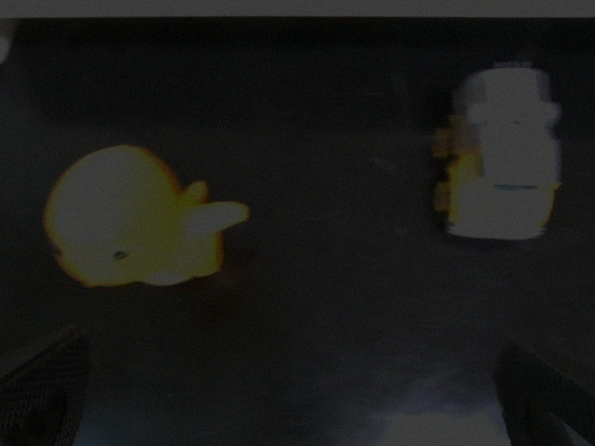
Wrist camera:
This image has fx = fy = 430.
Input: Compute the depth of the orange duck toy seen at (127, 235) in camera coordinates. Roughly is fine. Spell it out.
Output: nineteen centimetres
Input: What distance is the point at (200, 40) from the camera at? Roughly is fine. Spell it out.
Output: thirty-eight centimetres
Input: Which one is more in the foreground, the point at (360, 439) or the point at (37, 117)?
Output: the point at (360, 439)
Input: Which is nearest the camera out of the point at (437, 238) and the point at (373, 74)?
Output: the point at (437, 238)
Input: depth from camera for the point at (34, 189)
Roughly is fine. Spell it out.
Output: thirty-four centimetres
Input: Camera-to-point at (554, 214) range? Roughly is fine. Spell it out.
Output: thirty-two centimetres
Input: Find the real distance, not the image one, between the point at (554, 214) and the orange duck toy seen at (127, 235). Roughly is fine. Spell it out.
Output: twenty-nine centimetres
